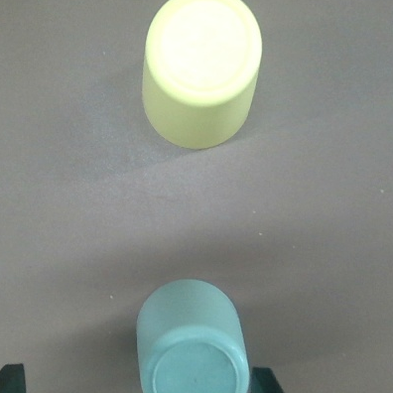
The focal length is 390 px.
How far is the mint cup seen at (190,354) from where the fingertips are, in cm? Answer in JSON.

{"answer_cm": 3.6}

